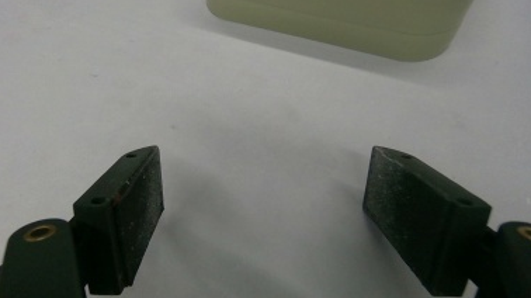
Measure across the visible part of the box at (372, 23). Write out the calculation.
True span ≈ 9.6 cm
Opposite edges: (239, 23), (460, 23)
Apparent span = 460 - 239 = 221 px
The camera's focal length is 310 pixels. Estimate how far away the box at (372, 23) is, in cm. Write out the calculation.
Depth = focal length · true span / apparent span = 310 · 9.6 / 221 = 13.5 cm
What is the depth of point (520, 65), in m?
0.129
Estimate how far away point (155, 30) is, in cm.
15.9
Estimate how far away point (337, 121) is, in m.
0.122
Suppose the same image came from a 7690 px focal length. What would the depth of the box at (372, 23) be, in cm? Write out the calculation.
Depth = focal length · true span / apparent span = 7690 · 9.6 / 221 = 334.0 cm
